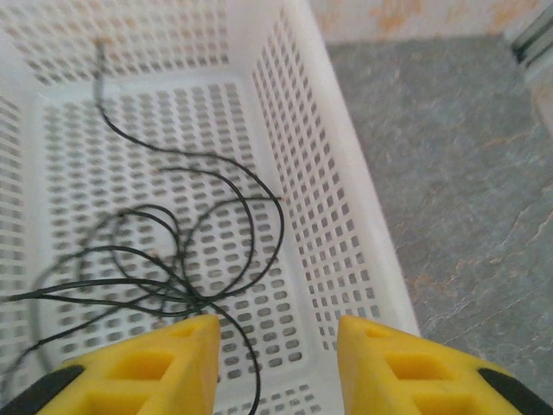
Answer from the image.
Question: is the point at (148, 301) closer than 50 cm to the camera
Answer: Yes.

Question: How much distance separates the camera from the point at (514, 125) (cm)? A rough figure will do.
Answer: 36 cm.

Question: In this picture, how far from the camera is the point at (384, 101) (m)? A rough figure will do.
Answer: 0.35 m.

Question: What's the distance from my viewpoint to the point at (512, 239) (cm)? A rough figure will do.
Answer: 32 cm.

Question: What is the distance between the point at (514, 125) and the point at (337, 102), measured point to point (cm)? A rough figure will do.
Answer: 27 cm.

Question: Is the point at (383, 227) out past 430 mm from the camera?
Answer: No.

